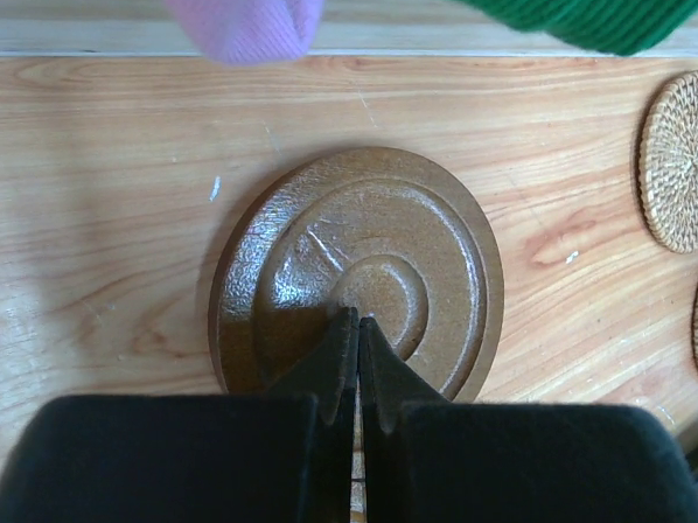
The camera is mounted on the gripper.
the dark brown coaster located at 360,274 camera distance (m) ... 0.145
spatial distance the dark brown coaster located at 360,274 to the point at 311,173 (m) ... 0.035
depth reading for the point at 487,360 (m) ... 0.168
